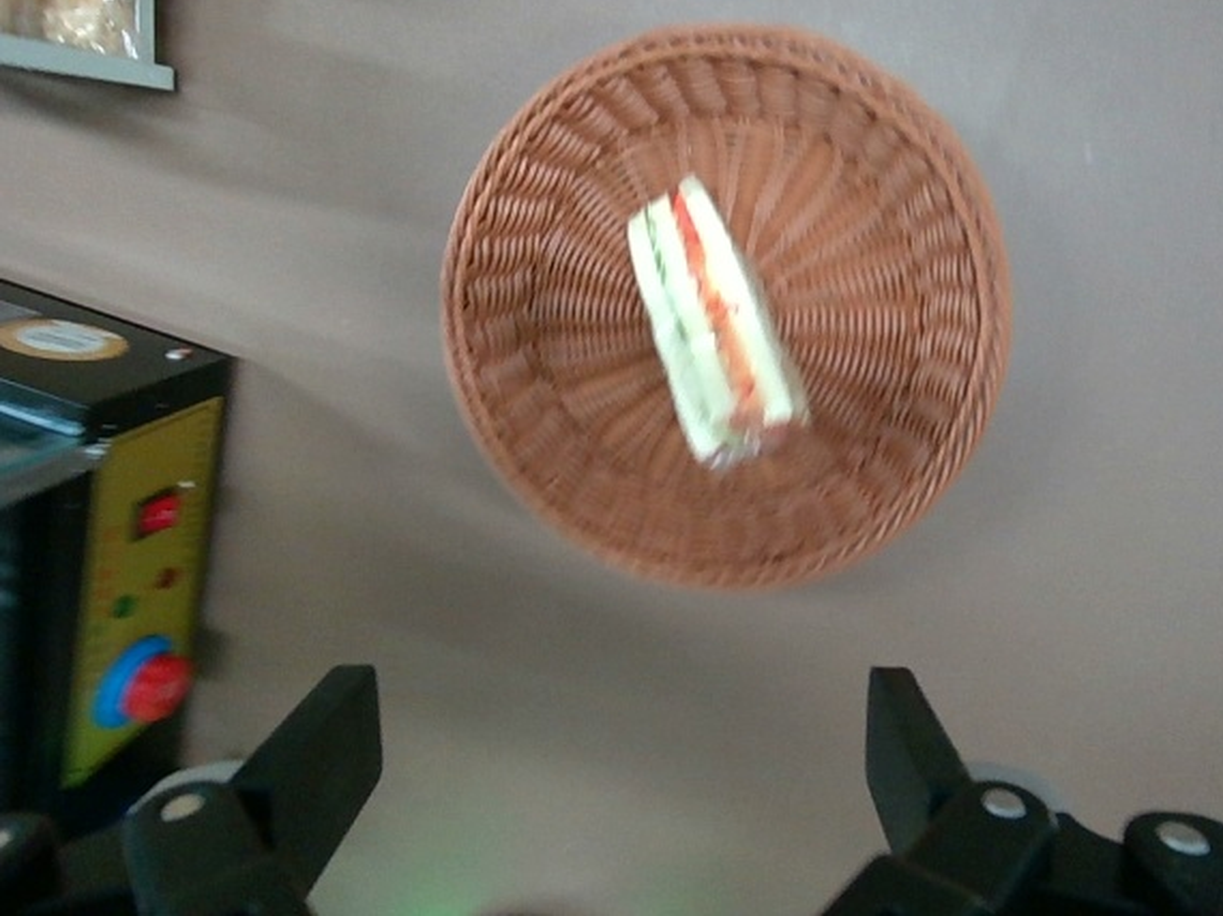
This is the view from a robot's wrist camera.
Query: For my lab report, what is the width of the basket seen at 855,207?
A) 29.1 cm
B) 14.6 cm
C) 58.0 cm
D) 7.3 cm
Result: A)
